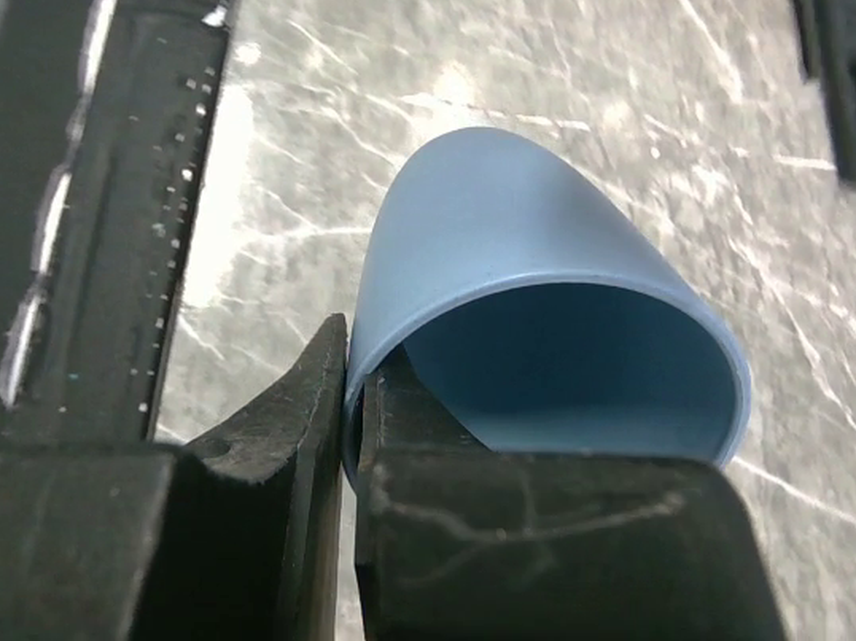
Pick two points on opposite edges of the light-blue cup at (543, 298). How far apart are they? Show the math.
Actual span ≈ 6.3 cm
Edge pixels: (357, 306), (694, 293)
Span in the image = sqrt((694 - 357)^2 + (306 - 293)^2) = 337 px
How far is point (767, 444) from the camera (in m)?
0.33
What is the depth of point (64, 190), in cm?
32.2
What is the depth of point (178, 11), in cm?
35.6
